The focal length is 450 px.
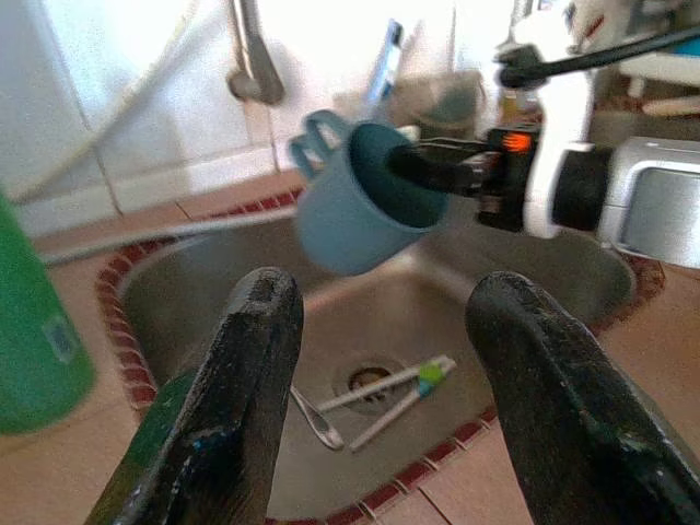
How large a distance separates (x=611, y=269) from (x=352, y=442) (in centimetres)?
29.0

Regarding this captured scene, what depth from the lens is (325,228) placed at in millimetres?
305

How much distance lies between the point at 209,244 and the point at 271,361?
40.2 cm

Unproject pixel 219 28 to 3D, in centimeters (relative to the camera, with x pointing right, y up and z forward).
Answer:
(-13.7, 23.7, 45.0)

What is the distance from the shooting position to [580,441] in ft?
0.200

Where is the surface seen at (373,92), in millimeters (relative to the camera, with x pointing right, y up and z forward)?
(24, 201, 528)

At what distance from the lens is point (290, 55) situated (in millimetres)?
507

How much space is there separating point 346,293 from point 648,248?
404 mm

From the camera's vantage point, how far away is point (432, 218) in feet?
0.990

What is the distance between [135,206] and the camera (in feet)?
1.564

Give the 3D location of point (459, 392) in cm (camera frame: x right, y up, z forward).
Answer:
(11.1, -13.7, 46.3)

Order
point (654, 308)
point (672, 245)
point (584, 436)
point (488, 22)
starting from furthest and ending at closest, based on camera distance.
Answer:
point (488, 22)
point (654, 308)
point (672, 245)
point (584, 436)

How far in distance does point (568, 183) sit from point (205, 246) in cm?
34.0

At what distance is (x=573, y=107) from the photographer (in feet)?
0.770

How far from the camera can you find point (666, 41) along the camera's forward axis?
19.3 centimetres

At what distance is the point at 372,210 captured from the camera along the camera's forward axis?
272 millimetres

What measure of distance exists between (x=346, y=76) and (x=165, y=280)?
336mm

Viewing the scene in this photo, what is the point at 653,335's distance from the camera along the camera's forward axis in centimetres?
29.1

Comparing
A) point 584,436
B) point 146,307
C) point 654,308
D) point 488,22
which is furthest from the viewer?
point 488,22

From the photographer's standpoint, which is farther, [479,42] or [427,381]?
[479,42]

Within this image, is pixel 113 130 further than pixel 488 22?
No

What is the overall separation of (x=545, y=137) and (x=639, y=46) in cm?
5.6

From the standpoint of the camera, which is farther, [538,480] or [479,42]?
[479,42]
